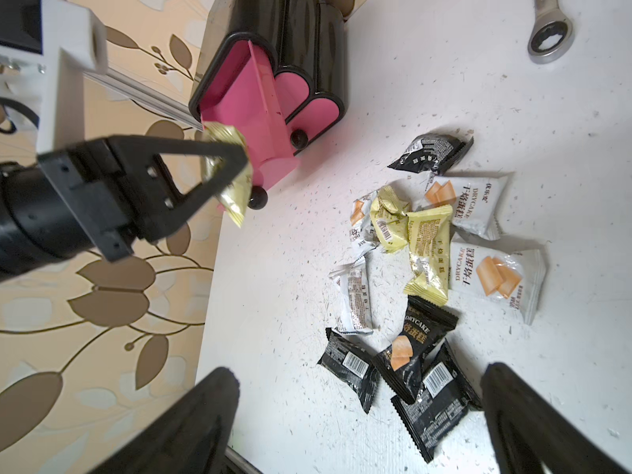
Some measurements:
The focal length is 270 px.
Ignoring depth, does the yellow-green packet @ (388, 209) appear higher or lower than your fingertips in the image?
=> Higher.
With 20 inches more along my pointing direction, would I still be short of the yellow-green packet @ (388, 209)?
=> No.
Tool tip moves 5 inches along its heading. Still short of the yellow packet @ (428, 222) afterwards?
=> Yes.
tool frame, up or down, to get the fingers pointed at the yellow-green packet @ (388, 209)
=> Down.
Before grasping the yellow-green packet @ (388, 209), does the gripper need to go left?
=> No.
